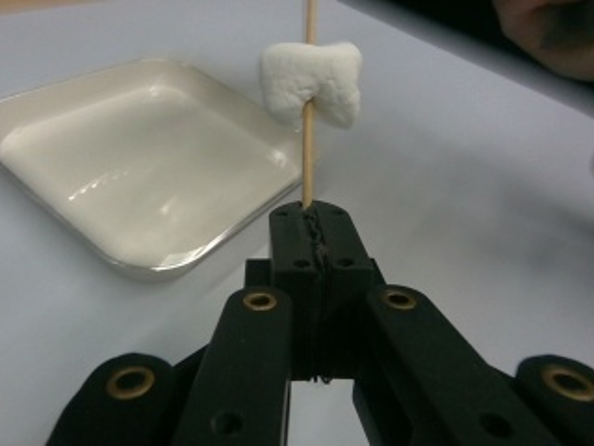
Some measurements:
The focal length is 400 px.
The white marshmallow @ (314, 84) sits 11.7 cm from the camera.
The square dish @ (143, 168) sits 22.6 cm from the camera.
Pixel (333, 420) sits 16.0 cm from the camera.
